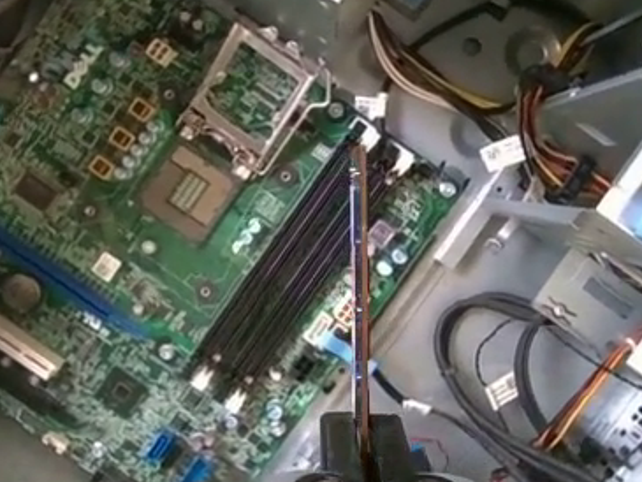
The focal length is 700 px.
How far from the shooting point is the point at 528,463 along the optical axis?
362 mm

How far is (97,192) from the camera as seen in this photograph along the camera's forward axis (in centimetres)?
36.8

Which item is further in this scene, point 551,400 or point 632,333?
point 551,400

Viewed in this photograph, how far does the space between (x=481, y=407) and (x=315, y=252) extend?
0.13m

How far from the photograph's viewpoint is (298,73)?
34.1 centimetres

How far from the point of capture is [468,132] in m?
0.38

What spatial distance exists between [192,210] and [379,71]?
0.12 metres

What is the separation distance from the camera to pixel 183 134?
1.192 feet

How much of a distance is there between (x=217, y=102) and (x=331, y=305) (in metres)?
0.12

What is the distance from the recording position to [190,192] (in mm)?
367

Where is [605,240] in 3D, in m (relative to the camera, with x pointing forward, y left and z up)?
(0.258, -0.106, 0.000)

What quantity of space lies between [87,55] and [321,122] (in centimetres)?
12.8

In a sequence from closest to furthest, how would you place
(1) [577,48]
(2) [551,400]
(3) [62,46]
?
(1) [577,48]
(3) [62,46]
(2) [551,400]

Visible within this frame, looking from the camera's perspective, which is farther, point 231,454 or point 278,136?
point 231,454

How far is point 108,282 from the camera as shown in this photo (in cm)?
37.3

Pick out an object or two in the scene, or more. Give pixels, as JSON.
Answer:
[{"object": "ram", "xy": [361, 301]}]

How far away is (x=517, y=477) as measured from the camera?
13.82 inches

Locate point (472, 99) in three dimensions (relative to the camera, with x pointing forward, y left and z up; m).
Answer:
(0.365, -0.080, 0.075)
